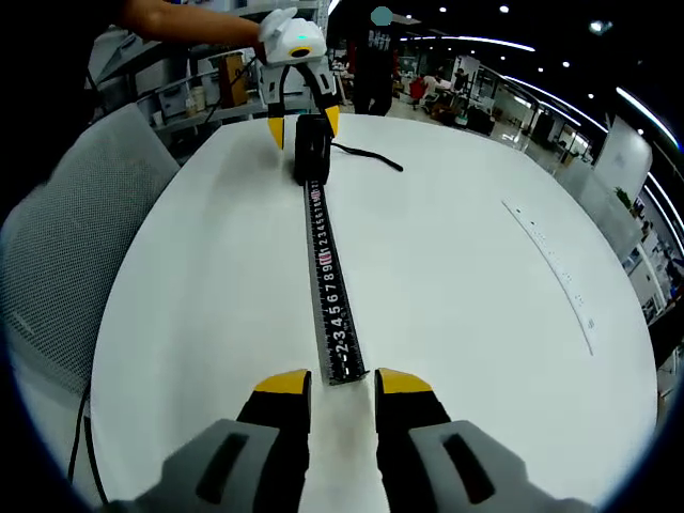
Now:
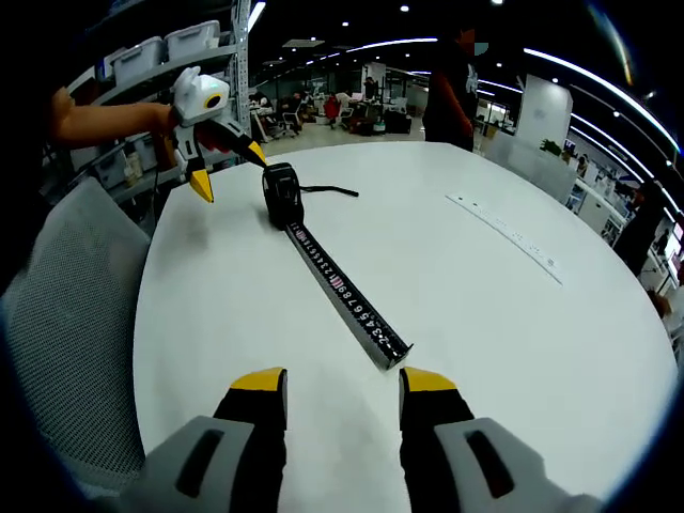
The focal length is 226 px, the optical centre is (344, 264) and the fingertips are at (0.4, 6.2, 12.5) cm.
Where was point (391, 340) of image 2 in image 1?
[349, 353]
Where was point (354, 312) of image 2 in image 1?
[325, 301]
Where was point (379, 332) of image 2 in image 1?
[342, 337]
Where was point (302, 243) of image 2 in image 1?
[313, 203]
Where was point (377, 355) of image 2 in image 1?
[325, 365]
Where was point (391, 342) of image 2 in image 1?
[349, 355]
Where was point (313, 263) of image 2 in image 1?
[312, 229]
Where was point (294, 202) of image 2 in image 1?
[320, 157]
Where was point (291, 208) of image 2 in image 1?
[315, 163]
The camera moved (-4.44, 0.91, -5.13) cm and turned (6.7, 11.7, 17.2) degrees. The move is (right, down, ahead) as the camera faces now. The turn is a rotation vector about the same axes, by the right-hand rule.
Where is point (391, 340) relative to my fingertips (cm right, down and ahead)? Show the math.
Same point in image 1: (349, 353)
Lens distortion: small
With the camera's turn undone = (349, 353) rotated by (-6.7, -11.7, -17.2) degrees = (334, 386)
Shift in x = 334 - 391 = -57 px
Pixels from centre = 334 - 344 = -10 px
Depth = (focal length × move right - pixels from centre × move ahead) / shift = (226 × (-4.44) - (-10) × (-5.13)) / (-57) = (-1003.44 - 51.3) / (-57) = -1054.74 / (-57) = 18.5 cm
Right of the camera ≈ 4.0 cm
Down from the camera ≈ 6.6 cm
From the fingertips = (right, down, depth) - fingertips = (4.0, 6.6, 18.5) - (0.4, 6.2, 12.5) = (3.6, 0.4, 6.0) cm
Between the fingers? no
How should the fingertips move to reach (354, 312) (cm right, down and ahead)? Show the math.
Same point in image 1: (325, 301)
Lens distortion: small
With the camera's turn undone = (325, 301) rotated by (-6.7, -11.7, -17.2) degrees = (293, 342)
Shift in x = 293 - 354 = -61 px
Pixels from centre = 293 - 344 = -51 px
Depth = (focal length × move right - pixels from centre × move ahead) / shift = (226 × (-4.44) - (-51) × (-5.13)) / (-61) = (-1003.44 - 261.63) / (-61) = -1265.07 / (-61) = 20.7 cm
Right of the camera = (x - centre x) × depth / focal length = (354 - 344) × 20.7 / 226 = 0.9 cm
Down from the camera = (y - centre y) × depth / focal length = (312 - 264) × 20.7 / 226 = 4.4 cm
From the fingertips = (right, down, depth) - fingertips = (0.9, 4.4, 20.7) - (0.4, 6.2, 12.5) = (0.5, -1.8, 8.2) cm
Between the fingers? no
